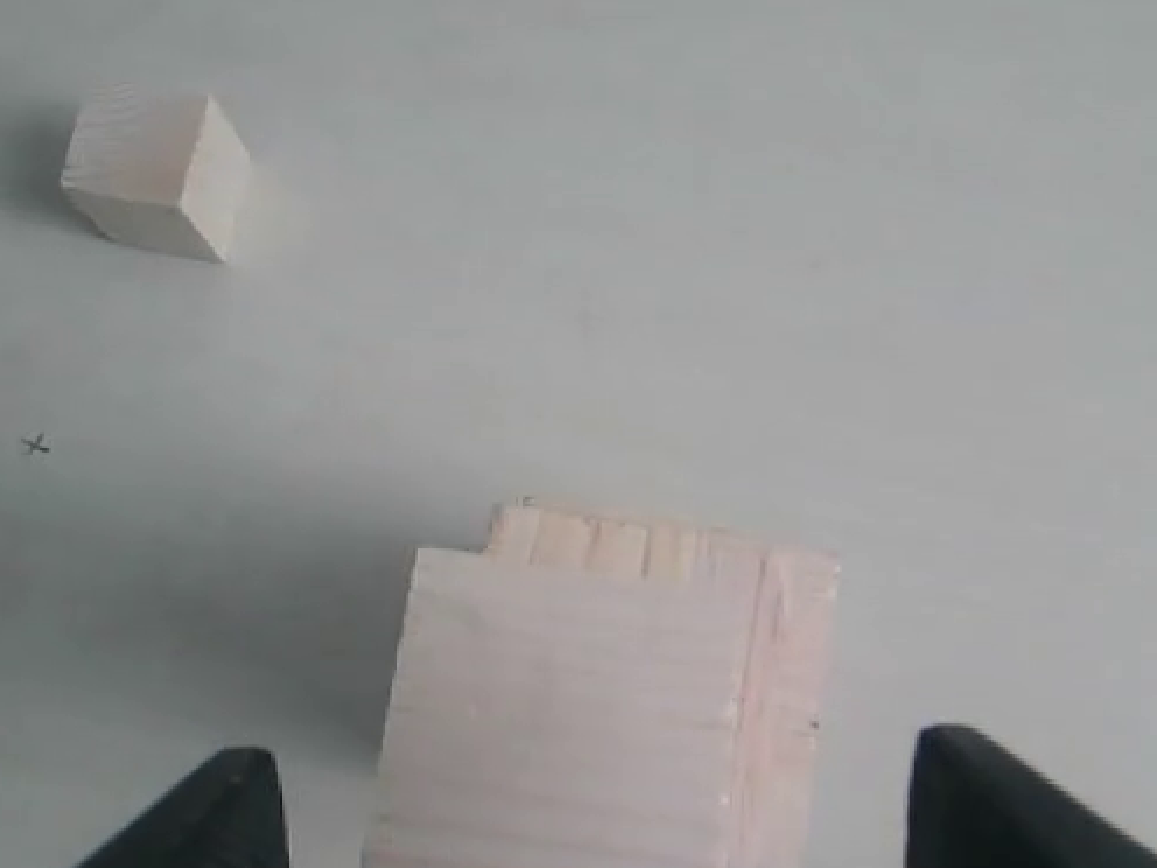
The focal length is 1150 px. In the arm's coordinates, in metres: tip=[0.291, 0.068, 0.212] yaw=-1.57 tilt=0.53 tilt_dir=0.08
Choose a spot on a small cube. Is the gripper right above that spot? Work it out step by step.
Small cube: pixel (157, 169)
Spot straight below the gripper: (594, 795)
Offset right in the picture ≈ -0.136 m
Offset up in the picture ≈ 0.169 m
Picture right, in the arm's axes = (cos(yaw), sin(yaw)) = (cos(-1.57), sin(-1.57)) = (0.001, -1.000)
Picture up, in the arm's axes = (-sin(yaw), cos(yaw)) = (1.000, 0.001)
Move = offset right * picture right + offset up * picture up = -0.136 * (0.001, -1.000) + 0.169 * (1.000, 0.001) = (0.169, 0.136) m
Target = tip + move = (0.291, 0.068) + (0.169, 0.136) = (0.460, 0.204) m
Length of the move = sqrt(0.169^2 + 0.136^2) = 0.217 m
Lined up (within 0.02 m)? 0.217 >= 0.02, so no
